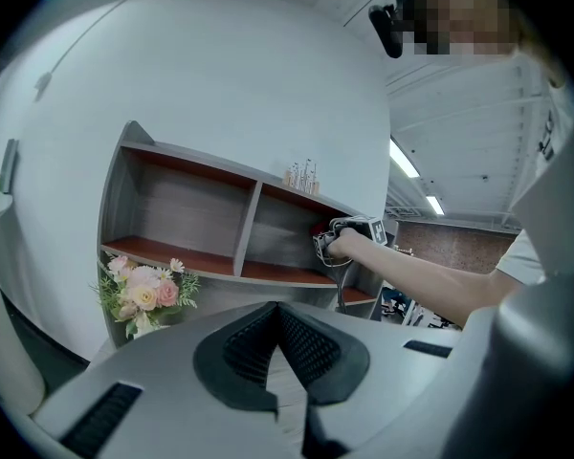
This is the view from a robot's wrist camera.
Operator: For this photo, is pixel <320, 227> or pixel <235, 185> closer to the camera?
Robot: The closer one is pixel <235, 185>.
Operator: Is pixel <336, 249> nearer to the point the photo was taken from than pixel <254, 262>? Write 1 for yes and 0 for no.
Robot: 1
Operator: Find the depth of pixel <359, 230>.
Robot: It's roughly 12.4 inches from the lens.
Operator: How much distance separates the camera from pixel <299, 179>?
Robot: I'd say 15.5 inches.
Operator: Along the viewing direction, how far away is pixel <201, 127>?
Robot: Roughly 12.7 inches.
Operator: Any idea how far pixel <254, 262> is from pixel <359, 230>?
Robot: I get 11.7 inches.
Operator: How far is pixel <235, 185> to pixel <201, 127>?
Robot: I'd say 8.1 inches.
